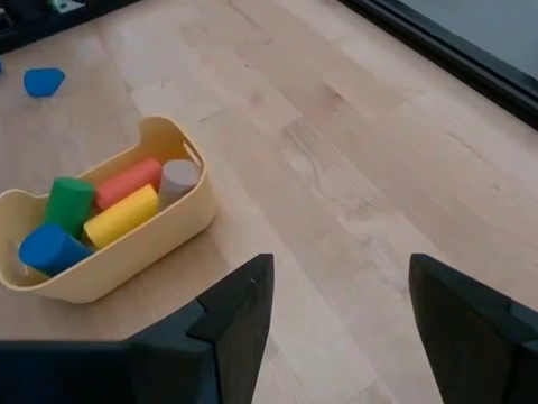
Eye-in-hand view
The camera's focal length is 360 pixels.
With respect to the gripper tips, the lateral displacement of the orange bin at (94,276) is 0.159 meters to the left.
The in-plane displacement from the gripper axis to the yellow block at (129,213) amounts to 0.154 meters to the left and 0.054 meters down.
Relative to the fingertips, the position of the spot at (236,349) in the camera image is lower.
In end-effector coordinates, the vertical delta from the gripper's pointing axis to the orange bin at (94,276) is 0.080 meters down.
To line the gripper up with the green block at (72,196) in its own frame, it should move 0.193 meters to the left and 0.038 meters down.
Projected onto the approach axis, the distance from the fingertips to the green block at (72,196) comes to 0.166 meters.
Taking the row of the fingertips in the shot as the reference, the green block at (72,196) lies above it.
